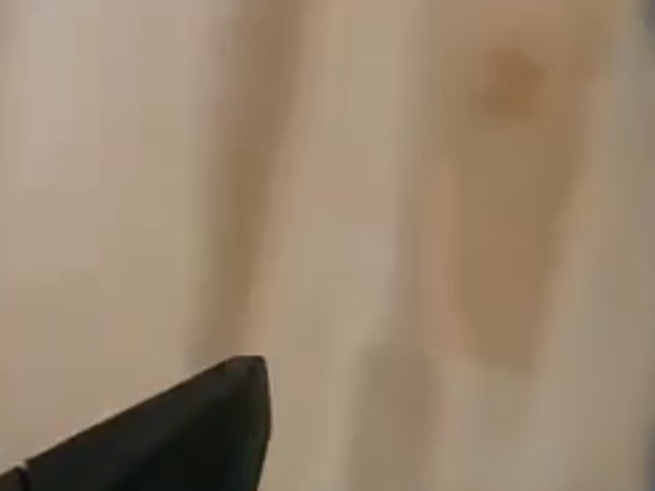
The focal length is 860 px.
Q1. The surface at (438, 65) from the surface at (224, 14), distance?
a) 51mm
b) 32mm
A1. a

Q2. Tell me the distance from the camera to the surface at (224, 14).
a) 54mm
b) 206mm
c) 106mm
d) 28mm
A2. b

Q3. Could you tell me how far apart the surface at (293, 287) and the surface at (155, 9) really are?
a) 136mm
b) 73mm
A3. b

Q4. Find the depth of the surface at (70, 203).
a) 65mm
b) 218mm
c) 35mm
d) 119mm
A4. b

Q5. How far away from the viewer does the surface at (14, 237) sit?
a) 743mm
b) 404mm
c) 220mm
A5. c

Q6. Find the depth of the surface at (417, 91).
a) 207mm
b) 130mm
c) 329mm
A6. a

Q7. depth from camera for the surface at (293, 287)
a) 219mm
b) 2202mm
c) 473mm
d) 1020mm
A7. a

